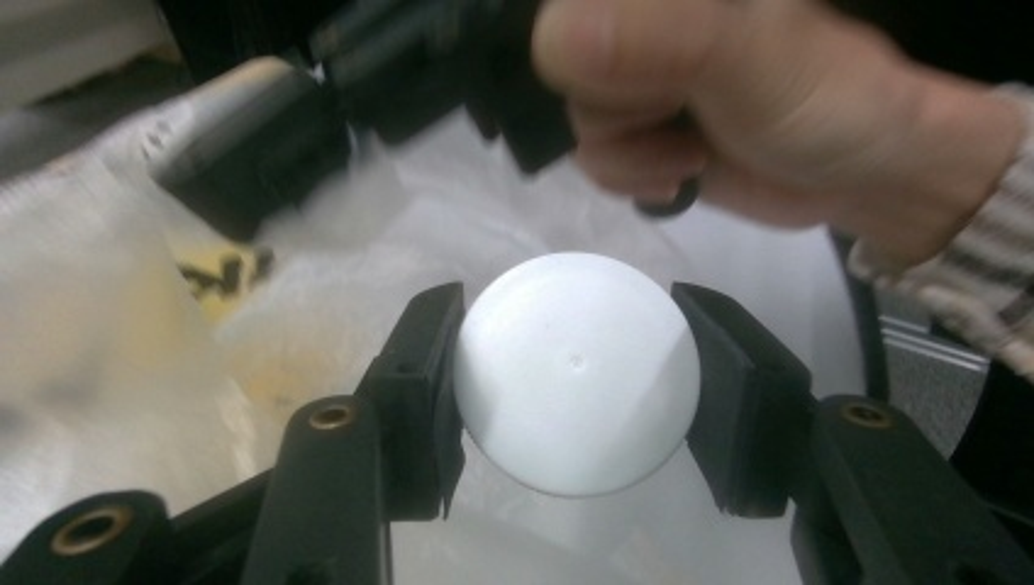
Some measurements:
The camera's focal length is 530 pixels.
The true width of the white ball at (576, 347) is 3.5 centimeters.
In camera coordinates, the white ball at (576, 347) has a depth of 7.5 centimeters.
